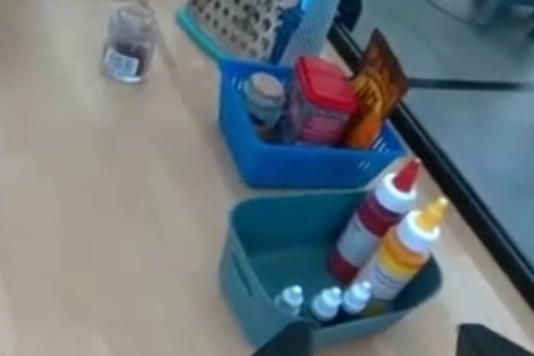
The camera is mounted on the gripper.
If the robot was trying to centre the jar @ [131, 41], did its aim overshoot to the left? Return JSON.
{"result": "no"}
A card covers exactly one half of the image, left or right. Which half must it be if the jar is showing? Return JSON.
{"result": "right"}
